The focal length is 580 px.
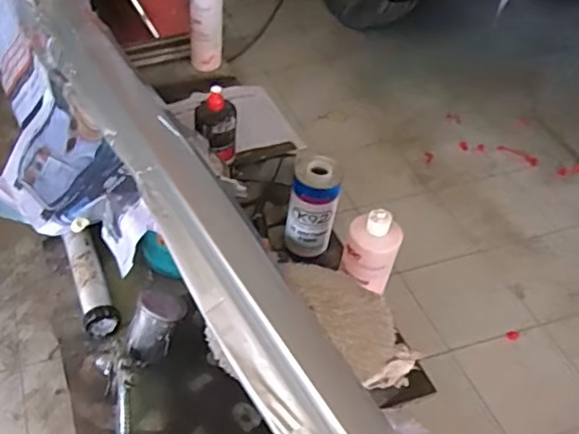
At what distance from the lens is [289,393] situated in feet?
2.295

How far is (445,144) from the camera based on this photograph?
101.38 inches

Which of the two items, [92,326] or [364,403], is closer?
[364,403]

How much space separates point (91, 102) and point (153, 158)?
0.746 feet

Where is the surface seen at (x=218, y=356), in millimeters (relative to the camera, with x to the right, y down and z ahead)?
(-97, 188, 770)

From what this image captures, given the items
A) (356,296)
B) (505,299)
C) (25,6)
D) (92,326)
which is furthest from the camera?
(505,299)

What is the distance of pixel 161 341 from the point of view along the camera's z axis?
900 mm

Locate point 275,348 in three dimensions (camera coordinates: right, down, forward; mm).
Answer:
(-20, 166, 732)

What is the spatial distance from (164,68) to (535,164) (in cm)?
160.8

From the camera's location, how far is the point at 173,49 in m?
1.713

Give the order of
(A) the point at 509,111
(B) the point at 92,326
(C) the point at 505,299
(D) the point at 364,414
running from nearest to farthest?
(D) the point at 364,414 → (B) the point at 92,326 → (C) the point at 505,299 → (A) the point at 509,111

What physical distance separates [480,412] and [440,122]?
4.500 feet

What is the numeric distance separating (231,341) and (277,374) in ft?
0.256

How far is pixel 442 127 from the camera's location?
8.745ft

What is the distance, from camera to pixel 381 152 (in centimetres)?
249.4

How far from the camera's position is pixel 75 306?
103.8 centimetres

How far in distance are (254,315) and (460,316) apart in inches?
50.83

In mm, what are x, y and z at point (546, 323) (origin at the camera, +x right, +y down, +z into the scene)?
(766, 332, 1941)

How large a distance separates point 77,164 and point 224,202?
0.467 m

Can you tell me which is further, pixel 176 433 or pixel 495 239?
pixel 495 239

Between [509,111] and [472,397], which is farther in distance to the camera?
[509,111]

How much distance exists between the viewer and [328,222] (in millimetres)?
1118

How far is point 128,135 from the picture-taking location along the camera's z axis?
101.8cm
